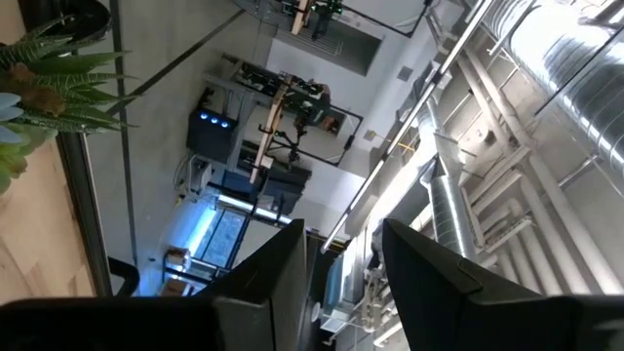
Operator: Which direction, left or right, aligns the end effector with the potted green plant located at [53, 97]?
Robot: The potted green plant located at [53, 97]? left.
